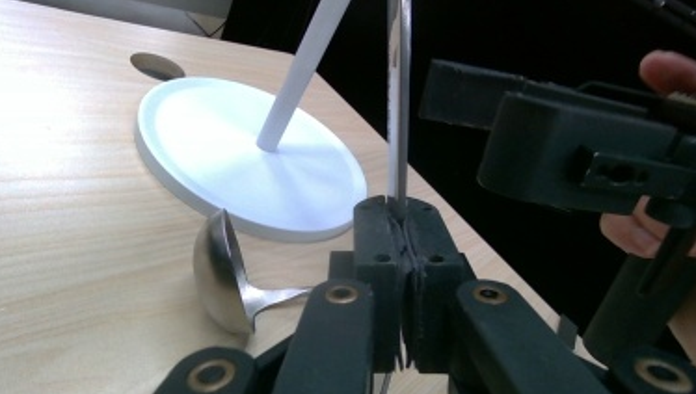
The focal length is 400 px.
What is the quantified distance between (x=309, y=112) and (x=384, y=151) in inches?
4.07

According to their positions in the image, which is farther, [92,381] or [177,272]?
[177,272]

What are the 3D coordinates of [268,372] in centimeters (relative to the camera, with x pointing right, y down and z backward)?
(-1.3, 2.9, -6.6)

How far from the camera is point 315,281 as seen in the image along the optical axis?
28.6 cm

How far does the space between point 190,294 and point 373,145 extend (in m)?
0.319

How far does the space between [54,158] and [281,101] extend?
0.529 feet

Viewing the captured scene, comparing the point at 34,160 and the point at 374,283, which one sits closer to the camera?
the point at 374,283

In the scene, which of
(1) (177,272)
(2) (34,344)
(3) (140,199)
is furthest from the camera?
(3) (140,199)

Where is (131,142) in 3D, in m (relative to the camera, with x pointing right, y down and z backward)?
(-0.160, -0.040, -0.298)

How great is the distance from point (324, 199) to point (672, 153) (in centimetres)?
25.6

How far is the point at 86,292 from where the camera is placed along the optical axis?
20.3 centimetres

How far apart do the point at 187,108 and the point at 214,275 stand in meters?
0.202

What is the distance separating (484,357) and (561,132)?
7.9 centimetres

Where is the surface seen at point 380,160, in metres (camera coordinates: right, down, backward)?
(0.039, -0.043, -0.483)

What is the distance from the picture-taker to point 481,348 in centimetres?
6.2

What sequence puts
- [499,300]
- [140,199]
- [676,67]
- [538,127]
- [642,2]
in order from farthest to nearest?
[642,2] → [140,199] → [676,67] → [538,127] → [499,300]

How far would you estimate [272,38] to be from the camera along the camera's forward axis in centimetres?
134.3

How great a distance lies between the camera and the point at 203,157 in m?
0.309

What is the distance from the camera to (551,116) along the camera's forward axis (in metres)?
0.113

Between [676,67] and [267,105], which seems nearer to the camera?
[676,67]

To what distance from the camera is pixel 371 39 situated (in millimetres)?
1219

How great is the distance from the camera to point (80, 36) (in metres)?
0.367

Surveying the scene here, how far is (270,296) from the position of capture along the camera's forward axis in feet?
0.841
